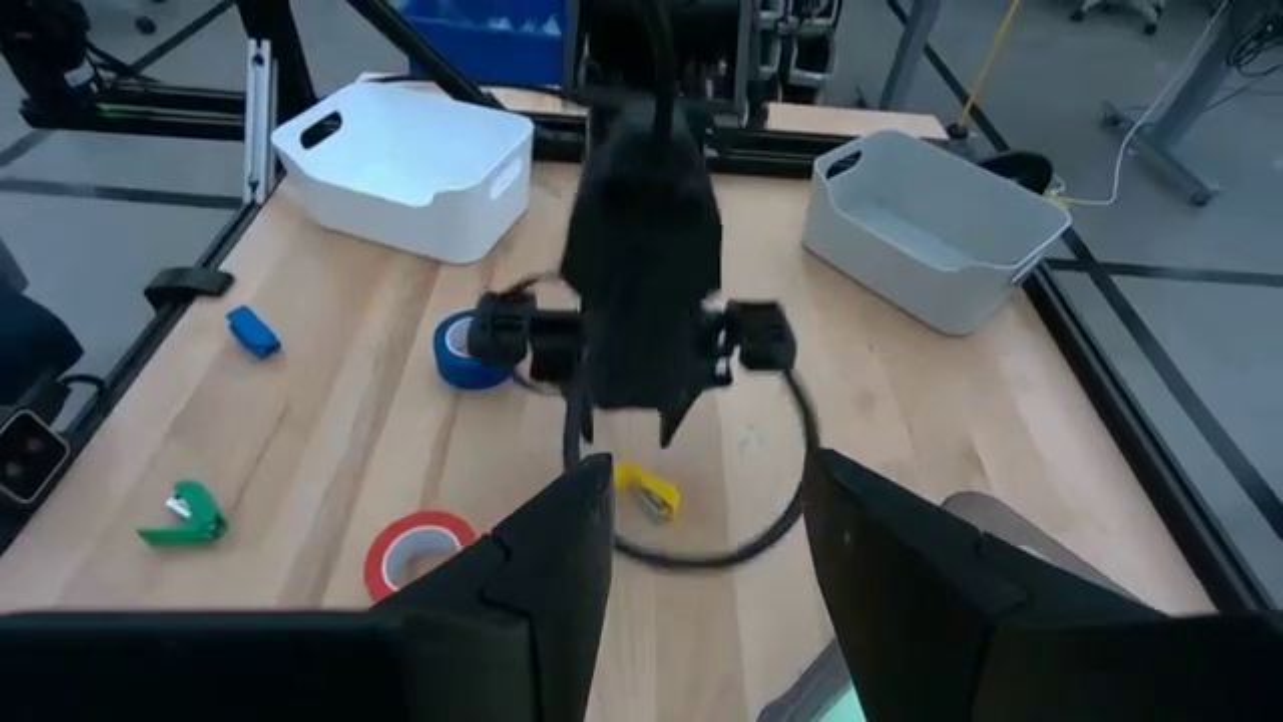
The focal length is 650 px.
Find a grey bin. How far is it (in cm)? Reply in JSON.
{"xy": [925, 227], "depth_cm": 64.6}
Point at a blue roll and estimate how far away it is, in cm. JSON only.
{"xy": [452, 364], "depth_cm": 46.2}
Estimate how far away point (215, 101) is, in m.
0.693
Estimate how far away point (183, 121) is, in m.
0.675
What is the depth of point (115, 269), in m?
1.728
